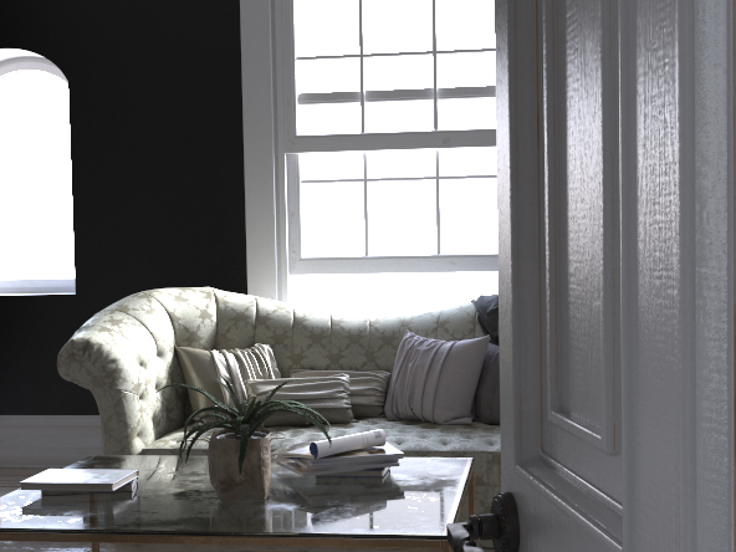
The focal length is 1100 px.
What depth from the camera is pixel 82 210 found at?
270 inches

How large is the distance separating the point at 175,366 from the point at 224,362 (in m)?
0.26

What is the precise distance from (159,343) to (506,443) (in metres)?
4.45

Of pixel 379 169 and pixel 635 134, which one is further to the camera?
pixel 379 169

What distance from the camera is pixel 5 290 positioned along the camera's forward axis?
726cm

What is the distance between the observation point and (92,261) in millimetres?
6850

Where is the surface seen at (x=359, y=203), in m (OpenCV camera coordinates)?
(-0.05, -0.43, 6.55)

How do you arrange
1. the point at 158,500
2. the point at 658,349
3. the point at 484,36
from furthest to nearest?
the point at 484,36 > the point at 158,500 > the point at 658,349

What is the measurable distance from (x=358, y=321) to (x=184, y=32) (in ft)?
6.99

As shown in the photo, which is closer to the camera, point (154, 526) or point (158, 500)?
point (154, 526)

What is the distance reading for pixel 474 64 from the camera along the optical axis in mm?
6376

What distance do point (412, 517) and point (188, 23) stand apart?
443cm

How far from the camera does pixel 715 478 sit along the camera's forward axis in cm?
74

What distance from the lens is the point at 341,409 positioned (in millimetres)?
5489

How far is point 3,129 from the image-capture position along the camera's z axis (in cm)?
728

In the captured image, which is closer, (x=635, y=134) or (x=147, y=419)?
(x=635, y=134)

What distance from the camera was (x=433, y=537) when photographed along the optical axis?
2869mm

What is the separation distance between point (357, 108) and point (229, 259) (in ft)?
3.92

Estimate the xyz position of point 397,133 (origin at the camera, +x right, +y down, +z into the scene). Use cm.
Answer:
(17, -83, 643)

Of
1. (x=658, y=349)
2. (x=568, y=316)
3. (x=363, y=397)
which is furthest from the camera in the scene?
(x=363, y=397)

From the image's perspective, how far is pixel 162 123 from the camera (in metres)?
6.76

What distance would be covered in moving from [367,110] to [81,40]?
184 cm

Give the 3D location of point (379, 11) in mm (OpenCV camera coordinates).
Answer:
(69, -1533, 6453)
